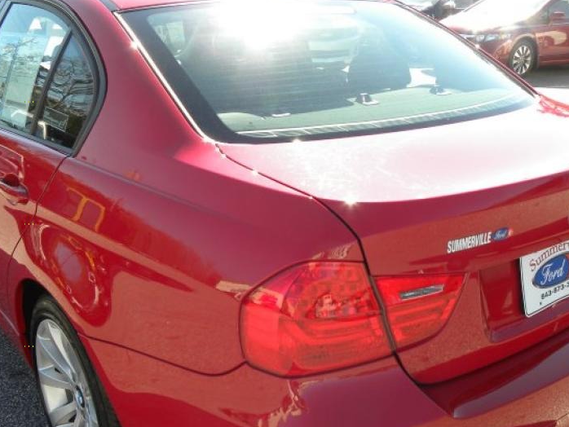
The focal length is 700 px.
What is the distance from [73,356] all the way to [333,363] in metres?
1.02

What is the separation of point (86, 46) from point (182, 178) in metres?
0.77

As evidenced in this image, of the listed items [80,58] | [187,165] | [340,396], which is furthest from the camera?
[80,58]

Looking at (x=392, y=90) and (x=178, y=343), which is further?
(x=392, y=90)

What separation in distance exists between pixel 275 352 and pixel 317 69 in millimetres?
1170

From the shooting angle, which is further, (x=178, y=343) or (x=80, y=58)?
(x=80, y=58)

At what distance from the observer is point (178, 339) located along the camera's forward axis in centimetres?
168

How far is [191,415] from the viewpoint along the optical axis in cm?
166

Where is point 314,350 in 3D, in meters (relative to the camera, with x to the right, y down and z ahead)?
(0.06, 0.30, 1.51)

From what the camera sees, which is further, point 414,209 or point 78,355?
point 78,355

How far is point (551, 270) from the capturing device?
182 cm

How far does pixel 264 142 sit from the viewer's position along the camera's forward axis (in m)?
1.89

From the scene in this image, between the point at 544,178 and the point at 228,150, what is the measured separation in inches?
31.0

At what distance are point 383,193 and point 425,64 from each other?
1178 mm

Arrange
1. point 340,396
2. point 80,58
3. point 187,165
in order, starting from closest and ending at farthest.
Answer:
point 340,396 → point 187,165 → point 80,58

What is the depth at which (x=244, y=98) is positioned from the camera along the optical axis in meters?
2.12

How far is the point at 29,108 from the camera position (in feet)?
8.18

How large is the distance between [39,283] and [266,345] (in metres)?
1.05

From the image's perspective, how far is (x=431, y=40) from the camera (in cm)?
281

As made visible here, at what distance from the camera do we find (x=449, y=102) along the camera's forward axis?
234 cm

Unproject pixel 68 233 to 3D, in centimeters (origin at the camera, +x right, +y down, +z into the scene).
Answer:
(-63, 6, 204)

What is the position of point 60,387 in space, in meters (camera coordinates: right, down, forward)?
(-0.76, 0.59, 2.37)

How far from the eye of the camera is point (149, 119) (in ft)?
6.38
